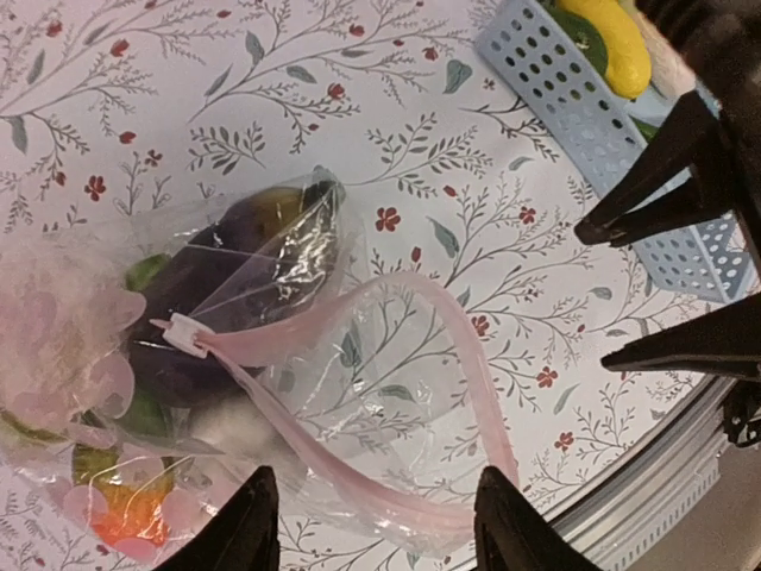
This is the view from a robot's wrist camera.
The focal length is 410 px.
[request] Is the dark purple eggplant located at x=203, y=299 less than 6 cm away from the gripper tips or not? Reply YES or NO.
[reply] NO
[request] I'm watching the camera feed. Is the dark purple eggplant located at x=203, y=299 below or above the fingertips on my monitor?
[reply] above
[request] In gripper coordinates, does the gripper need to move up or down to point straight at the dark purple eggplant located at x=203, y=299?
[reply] up
